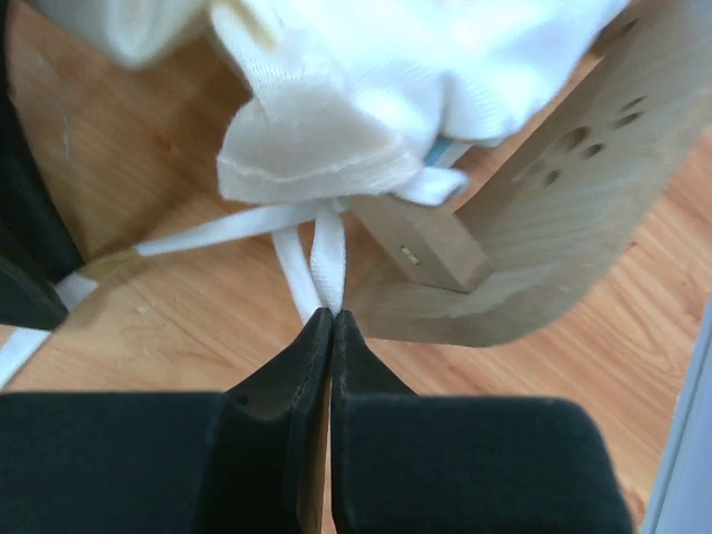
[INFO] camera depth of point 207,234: 22.2 centimetres.
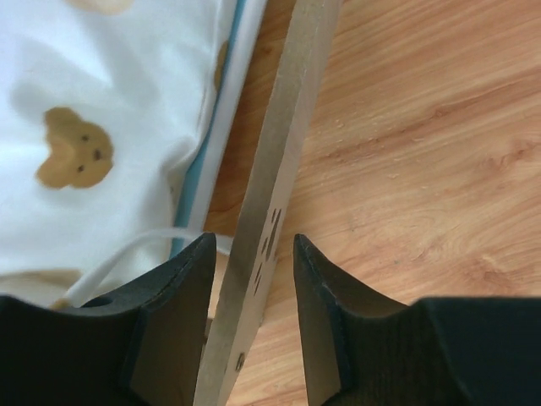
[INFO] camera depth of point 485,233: 27.1 centimetres.
